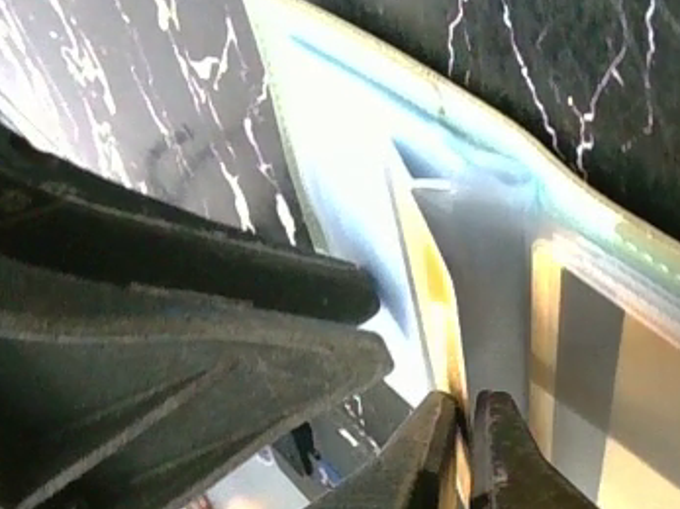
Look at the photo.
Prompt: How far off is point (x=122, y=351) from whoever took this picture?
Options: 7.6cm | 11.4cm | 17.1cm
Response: 17.1cm

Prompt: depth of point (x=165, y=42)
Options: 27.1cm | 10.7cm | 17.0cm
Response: 27.1cm

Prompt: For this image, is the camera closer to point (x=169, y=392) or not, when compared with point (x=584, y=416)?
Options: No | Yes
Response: No

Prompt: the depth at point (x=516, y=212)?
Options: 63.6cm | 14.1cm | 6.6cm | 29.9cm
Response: 14.1cm

